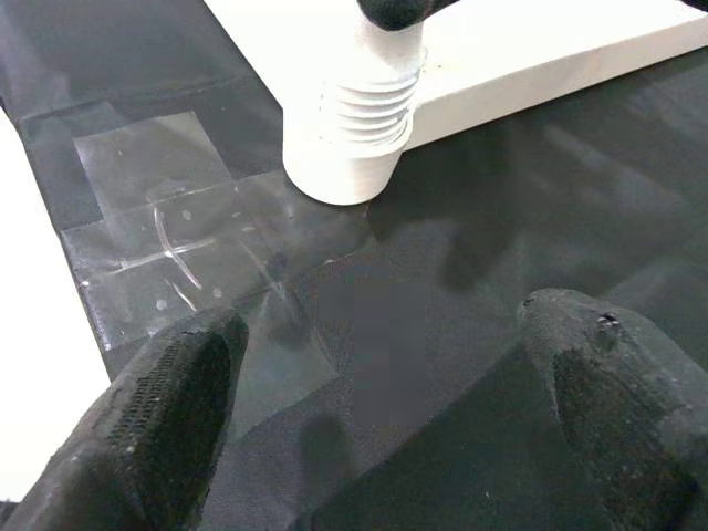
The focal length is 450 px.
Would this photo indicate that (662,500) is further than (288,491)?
No

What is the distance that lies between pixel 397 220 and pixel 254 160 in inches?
2.72

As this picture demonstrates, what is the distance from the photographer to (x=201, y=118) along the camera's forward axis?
7.84 inches

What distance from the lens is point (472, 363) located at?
0.581ft

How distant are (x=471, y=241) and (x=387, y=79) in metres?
0.093

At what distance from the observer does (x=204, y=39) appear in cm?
22.0

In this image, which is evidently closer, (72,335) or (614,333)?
(614,333)

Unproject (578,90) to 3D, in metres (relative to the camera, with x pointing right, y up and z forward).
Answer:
(0.146, 0.119, 0.286)

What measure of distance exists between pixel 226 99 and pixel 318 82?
0.079 meters

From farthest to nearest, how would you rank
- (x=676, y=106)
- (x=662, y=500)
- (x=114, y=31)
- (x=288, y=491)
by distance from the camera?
(x=676, y=106) → (x=114, y=31) → (x=288, y=491) → (x=662, y=500)

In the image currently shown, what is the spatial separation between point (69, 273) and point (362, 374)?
113mm

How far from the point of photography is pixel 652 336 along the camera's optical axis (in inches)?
2.76

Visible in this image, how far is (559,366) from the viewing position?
8.2cm

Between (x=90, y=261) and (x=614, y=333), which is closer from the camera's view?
(x=614, y=333)

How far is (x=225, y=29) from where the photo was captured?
0.747 ft

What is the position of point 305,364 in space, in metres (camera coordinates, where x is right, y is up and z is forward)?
(-0.018, -0.034, 0.162)

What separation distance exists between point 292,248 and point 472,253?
0.267 feet

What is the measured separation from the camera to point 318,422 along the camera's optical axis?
15.4cm

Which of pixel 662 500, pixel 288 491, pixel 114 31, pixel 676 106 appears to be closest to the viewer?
pixel 662 500

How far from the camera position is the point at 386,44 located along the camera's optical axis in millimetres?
129

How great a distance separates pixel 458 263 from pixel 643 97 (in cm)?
22.1

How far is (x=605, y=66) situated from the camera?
0.280 meters

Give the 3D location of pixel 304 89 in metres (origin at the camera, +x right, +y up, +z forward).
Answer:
(-0.018, 0.065, 0.156)
